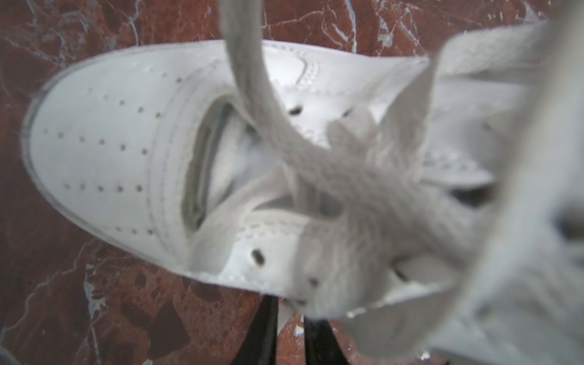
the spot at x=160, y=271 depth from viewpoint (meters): 0.118
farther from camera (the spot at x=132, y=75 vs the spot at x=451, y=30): spot at x=451, y=30
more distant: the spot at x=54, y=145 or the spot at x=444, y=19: spot at x=444, y=19
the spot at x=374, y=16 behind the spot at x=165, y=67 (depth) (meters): 0.055
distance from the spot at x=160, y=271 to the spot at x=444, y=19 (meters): 0.211
